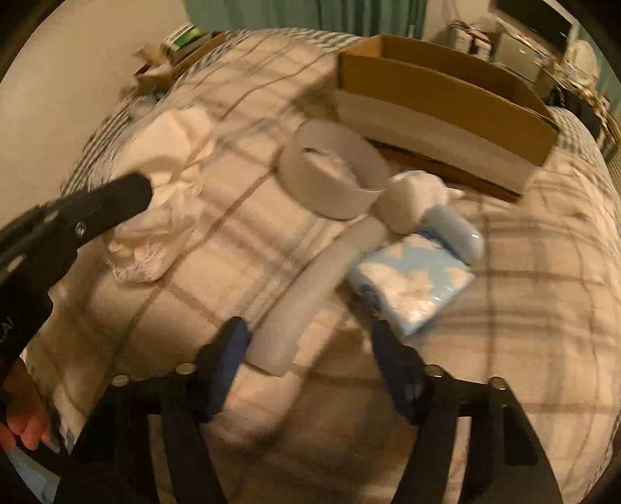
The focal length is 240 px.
Depth to the spot at (138, 210), please. Roughly 8.3 cm.
Checking: how far is the white tube seen at (307, 287) from my camera right now? Don't guess: give 'None' if it isn't shown. Roughly 13.1 cm.
Find a blue tissue pack and give the pixel. Don't guess: give 'None' if it isn't shown. (411, 287)
Next: the spot at (290, 155) or the spot at (140, 307), which is closer to the camera? The spot at (140, 307).
